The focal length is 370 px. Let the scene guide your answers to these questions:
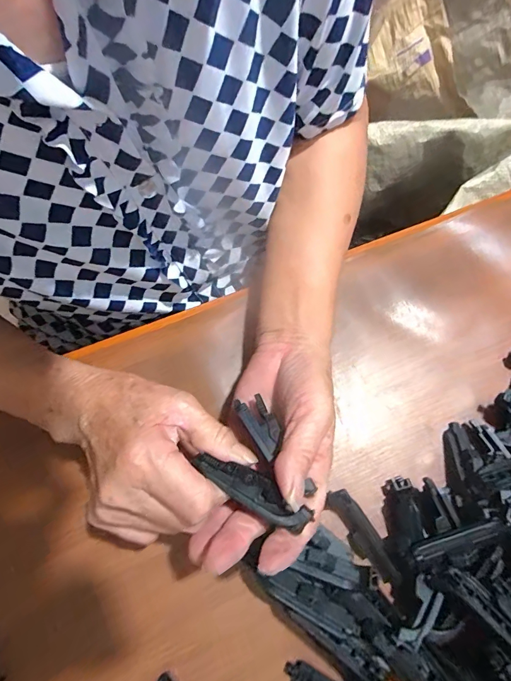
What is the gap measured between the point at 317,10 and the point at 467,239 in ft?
0.822

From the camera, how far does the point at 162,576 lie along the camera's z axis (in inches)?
10.51

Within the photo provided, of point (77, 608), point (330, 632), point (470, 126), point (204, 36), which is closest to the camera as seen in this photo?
point (204, 36)

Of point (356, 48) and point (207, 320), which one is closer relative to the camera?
point (356, 48)

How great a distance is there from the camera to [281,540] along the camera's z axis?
0.200 m

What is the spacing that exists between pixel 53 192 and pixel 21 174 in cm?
1.8

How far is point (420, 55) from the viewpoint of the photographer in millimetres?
511

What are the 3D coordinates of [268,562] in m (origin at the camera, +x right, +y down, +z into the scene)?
(0.007, 0.115, 0.190)

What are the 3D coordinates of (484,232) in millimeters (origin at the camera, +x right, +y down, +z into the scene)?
(231, -109, 367)

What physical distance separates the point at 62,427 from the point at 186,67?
0.735 feet

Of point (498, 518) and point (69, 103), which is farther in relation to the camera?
point (498, 518)

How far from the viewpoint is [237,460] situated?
0.216 metres

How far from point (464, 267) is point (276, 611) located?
0.339 m

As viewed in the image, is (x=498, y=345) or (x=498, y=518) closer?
(x=498, y=518)

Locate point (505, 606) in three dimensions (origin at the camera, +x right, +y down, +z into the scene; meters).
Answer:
(0.154, 0.164, 0.224)

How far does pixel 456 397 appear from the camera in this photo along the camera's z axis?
0.313 metres

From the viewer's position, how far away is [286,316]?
0.912ft

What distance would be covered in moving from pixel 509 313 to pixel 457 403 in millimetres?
107

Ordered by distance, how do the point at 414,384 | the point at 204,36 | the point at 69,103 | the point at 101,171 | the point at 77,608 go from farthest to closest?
the point at 414,384 → the point at 77,608 → the point at 101,171 → the point at 204,36 → the point at 69,103

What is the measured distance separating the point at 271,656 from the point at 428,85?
2.284ft

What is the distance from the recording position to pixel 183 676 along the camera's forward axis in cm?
24.5

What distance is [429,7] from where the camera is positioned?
1.562 feet

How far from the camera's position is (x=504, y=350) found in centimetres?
32.9
